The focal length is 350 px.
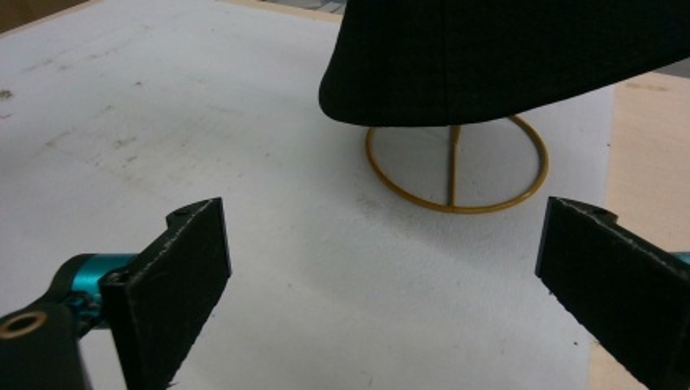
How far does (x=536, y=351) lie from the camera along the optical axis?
0.632 ft

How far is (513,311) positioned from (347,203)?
0.434ft

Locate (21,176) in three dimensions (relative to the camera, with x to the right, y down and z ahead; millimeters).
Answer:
(-287, -18, 313)

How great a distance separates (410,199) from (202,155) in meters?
0.191

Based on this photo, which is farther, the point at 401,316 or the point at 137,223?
the point at 137,223

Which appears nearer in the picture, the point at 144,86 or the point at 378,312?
the point at 378,312

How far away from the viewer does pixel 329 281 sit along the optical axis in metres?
0.228

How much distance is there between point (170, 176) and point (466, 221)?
246 mm

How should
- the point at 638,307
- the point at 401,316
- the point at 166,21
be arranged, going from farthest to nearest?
the point at 166,21
the point at 401,316
the point at 638,307

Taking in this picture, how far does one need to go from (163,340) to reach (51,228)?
0.280m

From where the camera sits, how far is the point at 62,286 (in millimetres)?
67

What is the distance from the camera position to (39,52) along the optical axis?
48.5 cm

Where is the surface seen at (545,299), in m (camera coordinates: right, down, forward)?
(0.122, 0.063, 0.212)

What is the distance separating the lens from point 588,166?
0.936 feet

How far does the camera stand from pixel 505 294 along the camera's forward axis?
216mm

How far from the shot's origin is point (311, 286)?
0.743 ft

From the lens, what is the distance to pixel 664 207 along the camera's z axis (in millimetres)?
254
